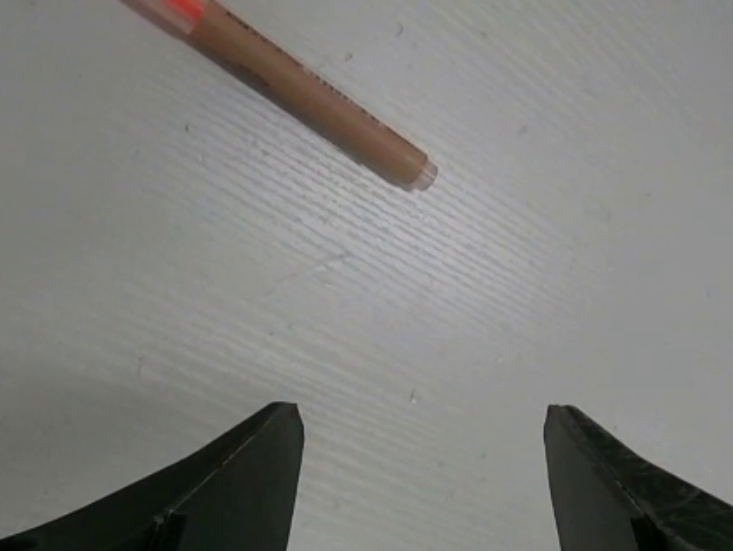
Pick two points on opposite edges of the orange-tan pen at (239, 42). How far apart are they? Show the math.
Actual size ~ 1.4 cm
Edges: (222, 68), (251, 26)
Size in the image = sqrt((251 - 222)**2 + (68 - 26)**2) = 51 px
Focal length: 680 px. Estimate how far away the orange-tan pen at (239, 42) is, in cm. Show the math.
Distance from the camera = focal length * actual size / size in the image = 680 * 1.4 / 51 = 18.7 cm
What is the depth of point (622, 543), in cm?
8.5
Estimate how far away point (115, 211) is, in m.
0.18
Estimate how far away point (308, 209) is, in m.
0.21
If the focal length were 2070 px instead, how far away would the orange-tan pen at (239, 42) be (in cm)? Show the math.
Distance from the camera = focal length * actual size / size in the image = 2070 * 1.4 / 51 = 56.8 cm
